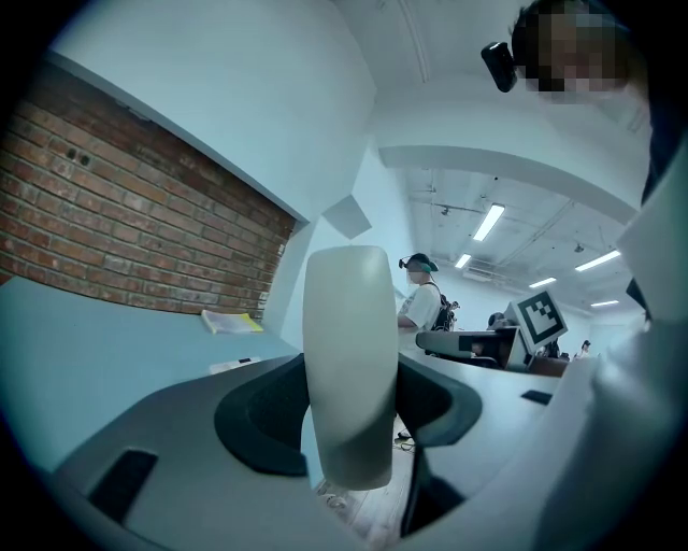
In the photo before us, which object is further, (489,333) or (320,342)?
(489,333)

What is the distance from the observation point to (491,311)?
13.410 feet

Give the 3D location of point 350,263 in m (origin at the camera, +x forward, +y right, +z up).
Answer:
(0.083, 0.003, 0.005)

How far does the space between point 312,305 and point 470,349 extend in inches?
7.68

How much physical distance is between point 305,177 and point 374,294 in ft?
3.075

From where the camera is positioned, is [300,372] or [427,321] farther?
[427,321]

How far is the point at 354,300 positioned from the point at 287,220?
1.004 meters

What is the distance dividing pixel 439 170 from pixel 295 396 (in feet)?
9.305

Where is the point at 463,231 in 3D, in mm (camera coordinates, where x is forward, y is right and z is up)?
(3204, 2712, 952)

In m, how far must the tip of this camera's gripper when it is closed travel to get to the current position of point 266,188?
0.788

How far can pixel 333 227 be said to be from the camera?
1.057 m

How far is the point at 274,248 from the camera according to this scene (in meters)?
0.922

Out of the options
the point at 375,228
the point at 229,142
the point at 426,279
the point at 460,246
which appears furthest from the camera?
the point at 460,246

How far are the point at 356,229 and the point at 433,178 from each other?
6.436ft

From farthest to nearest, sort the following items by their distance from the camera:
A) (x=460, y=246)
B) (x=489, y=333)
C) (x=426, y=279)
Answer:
(x=460, y=246) > (x=426, y=279) > (x=489, y=333)

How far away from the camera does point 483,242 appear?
3.254 meters

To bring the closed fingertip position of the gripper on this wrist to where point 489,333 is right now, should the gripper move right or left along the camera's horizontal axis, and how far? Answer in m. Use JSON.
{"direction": "right", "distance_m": 0.164}

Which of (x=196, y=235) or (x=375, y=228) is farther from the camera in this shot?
(x=375, y=228)

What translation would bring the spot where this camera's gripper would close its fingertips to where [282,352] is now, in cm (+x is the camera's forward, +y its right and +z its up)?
(53.1, -28.5, -29.2)

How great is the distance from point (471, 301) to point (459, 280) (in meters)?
0.806

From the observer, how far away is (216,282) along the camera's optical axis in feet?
2.182

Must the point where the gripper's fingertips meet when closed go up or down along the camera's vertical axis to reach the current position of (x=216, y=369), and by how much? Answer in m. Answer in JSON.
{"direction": "down", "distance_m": 0.179}

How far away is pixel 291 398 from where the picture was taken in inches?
2.62

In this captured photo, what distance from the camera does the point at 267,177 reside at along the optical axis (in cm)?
62.8

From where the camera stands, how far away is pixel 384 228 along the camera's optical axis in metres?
2.001

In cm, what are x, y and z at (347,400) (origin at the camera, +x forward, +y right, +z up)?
(7.0, 0.1, -6.4)

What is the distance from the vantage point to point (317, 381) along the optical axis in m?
0.076
